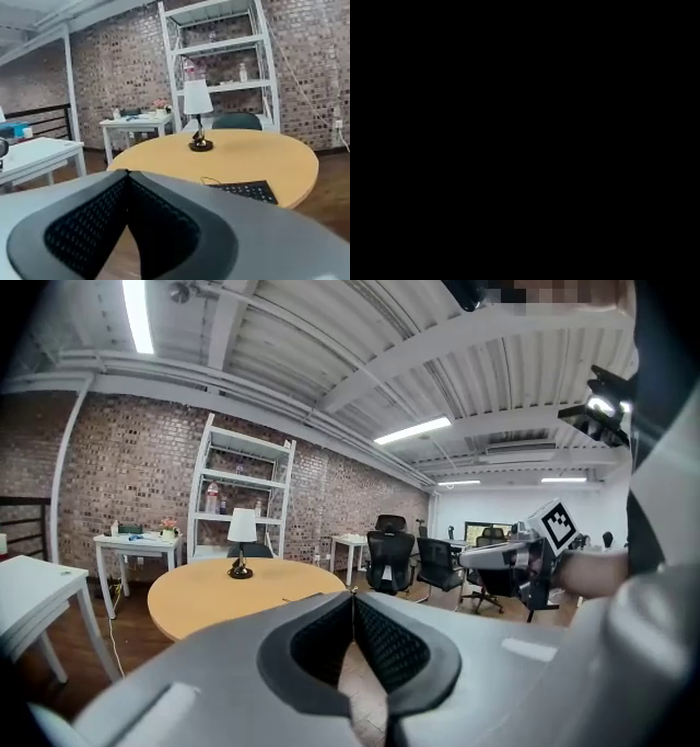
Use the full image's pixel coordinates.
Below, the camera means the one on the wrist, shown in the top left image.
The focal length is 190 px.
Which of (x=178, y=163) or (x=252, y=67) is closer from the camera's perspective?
(x=178, y=163)

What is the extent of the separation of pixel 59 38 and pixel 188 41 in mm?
2747

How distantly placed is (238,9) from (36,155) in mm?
2559

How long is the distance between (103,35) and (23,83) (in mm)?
3075

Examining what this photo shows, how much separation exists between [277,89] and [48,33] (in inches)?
169.51

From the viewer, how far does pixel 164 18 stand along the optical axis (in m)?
1.724

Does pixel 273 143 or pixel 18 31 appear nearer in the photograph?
pixel 273 143

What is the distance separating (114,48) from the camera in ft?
8.982

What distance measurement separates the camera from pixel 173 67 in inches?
74.33

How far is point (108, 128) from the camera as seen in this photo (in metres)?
2.389

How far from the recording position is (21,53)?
136.74 inches

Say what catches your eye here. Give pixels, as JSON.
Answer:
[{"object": "keyboard", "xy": [243, 193]}]

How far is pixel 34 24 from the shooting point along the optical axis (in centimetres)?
248.5

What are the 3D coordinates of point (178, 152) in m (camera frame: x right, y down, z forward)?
(0.022, 0.073, 1.141)

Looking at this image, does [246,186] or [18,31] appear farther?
[18,31]

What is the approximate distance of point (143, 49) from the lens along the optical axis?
260.4 cm

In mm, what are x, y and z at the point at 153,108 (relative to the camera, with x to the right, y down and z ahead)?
(-316, -466, 2854)

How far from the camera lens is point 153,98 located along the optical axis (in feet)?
9.196
